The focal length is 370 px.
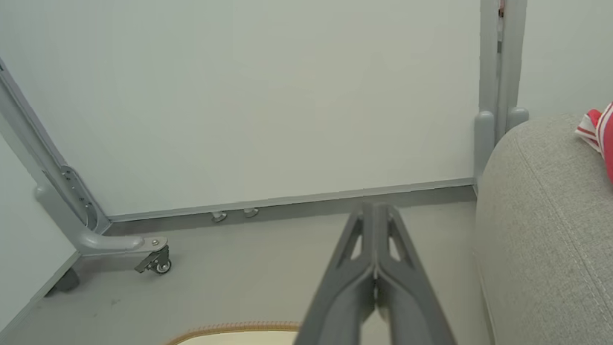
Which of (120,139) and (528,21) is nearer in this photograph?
(528,21)

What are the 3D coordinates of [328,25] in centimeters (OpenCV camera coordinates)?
(4.1, -26.4, 66.6)

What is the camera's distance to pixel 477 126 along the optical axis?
2.300ft

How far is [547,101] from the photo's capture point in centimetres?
65.4

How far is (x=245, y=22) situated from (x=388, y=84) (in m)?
0.29

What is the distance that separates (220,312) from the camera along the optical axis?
0.73 meters

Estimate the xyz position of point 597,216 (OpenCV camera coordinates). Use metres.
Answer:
(0.239, 0.036, 0.266)

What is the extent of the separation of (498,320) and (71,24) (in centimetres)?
87.4

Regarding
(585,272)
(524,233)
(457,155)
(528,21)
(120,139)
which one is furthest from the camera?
(120,139)

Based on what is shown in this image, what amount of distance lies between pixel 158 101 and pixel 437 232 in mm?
648

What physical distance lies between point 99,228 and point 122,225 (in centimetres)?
5.8

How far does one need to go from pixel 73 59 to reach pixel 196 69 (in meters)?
0.25

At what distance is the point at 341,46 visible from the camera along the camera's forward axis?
26.78 inches

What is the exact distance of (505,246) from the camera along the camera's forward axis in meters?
0.36

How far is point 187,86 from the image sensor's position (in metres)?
0.78

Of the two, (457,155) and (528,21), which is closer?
(528,21)

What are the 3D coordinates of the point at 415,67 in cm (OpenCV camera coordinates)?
(20.6, -19.9, 67.4)

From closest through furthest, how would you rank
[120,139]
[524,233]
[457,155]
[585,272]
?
[585,272]
[524,233]
[457,155]
[120,139]

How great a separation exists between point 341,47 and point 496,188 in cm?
40.1

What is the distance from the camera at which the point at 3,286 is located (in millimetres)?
733

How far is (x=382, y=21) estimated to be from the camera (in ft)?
2.11

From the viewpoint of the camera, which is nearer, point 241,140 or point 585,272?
point 585,272

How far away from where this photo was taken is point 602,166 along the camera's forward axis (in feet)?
0.98
